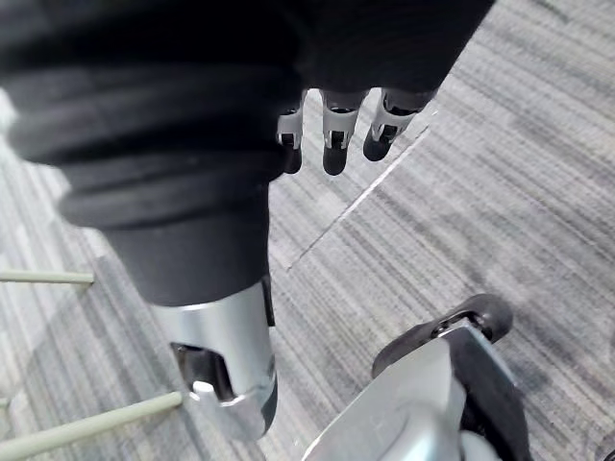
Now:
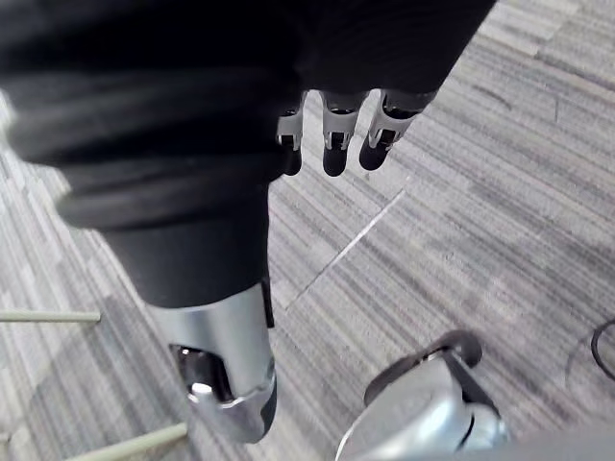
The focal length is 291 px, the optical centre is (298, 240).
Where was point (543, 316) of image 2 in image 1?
[589, 278]
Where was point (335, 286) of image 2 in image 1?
[343, 245]
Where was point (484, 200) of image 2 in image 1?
[528, 137]
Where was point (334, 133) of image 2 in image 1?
on the gripper
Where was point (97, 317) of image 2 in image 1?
[90, 278]
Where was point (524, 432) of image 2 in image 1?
[556, 413]
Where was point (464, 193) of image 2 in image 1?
[503, 129]
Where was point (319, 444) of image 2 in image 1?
[320, 417]
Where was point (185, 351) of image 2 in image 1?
on the gripper
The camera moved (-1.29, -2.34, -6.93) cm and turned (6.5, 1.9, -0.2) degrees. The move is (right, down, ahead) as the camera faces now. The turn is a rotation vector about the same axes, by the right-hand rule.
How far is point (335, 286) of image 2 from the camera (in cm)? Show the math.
Match in image 1: (343, 245)
Lens distortion: small
Corrected for the turn = (343, 245) rotated by (-6.5, -1.9, 0.2) degrees = (333, 278)
Disparity in y = 278 - 286 = -8 px, too small to triangulate
Depth by eye ≈ 52.0 cm
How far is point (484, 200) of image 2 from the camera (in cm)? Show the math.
Match in image 1: (528, 137)
Lens distortion: small
Corrected for the turn = (528, 137) rotated by (-6.5, -1.9, 0.2) degrees = (506, 176)
Disparity in y = 176 - 200 = -24 px
Pixels from centre = 176 - 240 = -64 px
Depth = (focal length × move down - pixels from centre × move ahead) / disparity = (291 × (-2.34) - (-64) × (-6.93)) / (-24) = (-680.94 - 443.52) / (-24) = -1124.46 / (-24) = 46.9 cm
